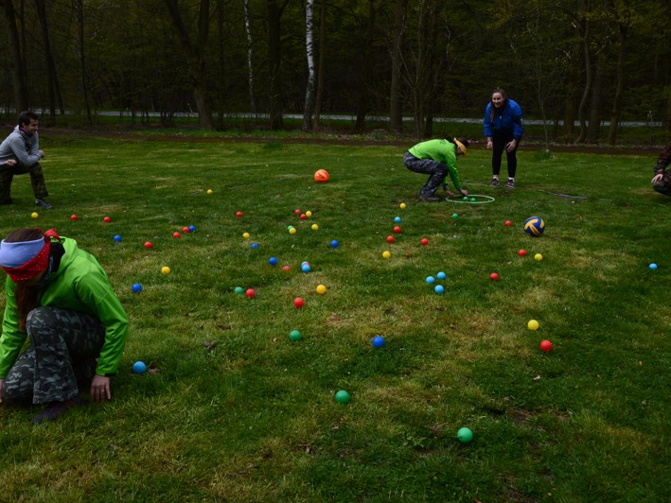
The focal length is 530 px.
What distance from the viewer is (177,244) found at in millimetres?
7287

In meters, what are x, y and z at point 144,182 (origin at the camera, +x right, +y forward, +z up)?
(-4.55, 12.54, 1.63)

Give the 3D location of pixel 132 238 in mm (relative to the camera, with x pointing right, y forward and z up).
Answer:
(-2905, 7566, 184)

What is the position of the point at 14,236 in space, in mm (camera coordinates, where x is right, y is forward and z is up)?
(-1757, 2888, 81)

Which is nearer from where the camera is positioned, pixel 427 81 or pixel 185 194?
pixel 185 194

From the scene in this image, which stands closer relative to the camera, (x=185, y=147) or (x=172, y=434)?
(x=172, y=434)

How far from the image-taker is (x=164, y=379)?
3770 millimetres

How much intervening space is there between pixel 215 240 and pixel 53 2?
1305 inches

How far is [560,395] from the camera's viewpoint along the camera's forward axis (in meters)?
3.62

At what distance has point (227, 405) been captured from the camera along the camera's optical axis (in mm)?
3488

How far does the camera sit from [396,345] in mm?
4318

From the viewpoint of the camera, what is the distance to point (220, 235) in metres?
7.77

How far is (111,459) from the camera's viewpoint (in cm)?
295

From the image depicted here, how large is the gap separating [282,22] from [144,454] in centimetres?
3527

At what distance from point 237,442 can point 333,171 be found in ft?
37.0

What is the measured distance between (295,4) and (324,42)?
10095 mm

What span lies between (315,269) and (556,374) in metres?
3.02

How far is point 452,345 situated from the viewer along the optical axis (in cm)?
432

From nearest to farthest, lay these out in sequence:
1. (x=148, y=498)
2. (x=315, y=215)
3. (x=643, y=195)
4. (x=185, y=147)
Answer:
(x=148, y=498) → (x=315, y=215) → (x=643, y=195) → (x=185, y=147)

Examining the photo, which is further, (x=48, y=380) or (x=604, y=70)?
(x=604, y=70)

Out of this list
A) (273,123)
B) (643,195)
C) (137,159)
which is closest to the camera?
(643,195)

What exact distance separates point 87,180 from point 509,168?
32.6 ft

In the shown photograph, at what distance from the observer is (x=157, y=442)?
310 centimetres
